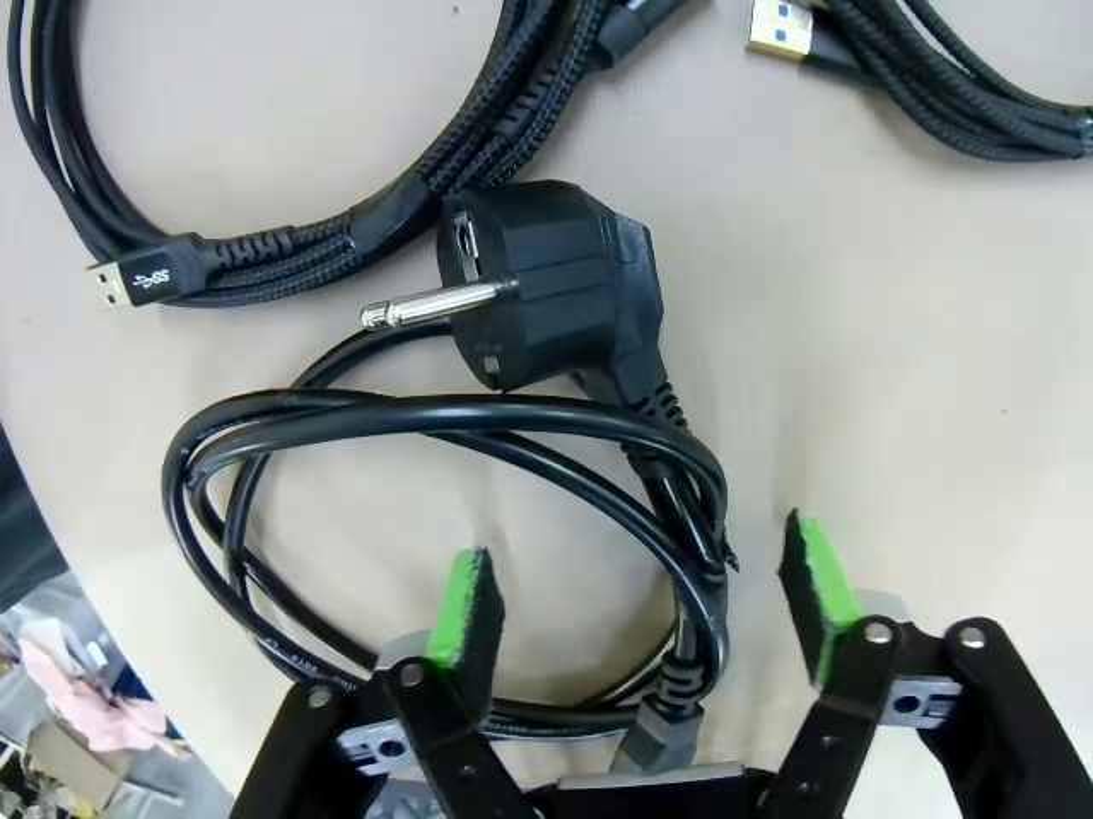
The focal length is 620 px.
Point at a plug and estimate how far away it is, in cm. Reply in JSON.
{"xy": [549, 294], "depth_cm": 10.3}
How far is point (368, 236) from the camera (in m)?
0.122
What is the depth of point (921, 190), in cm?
11.5
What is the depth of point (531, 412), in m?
0.115
